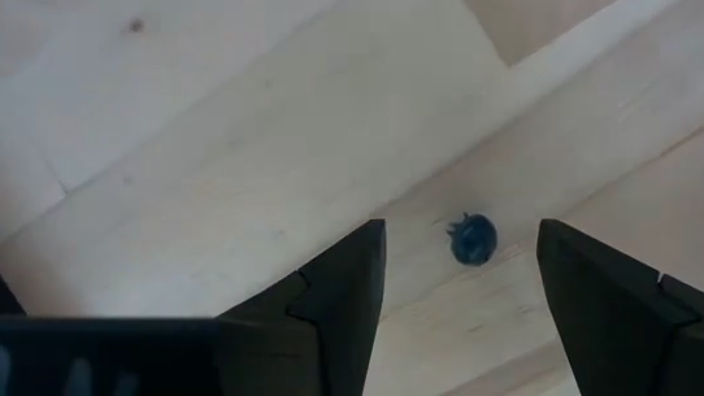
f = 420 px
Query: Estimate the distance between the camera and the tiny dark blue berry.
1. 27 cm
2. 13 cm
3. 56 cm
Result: 2.
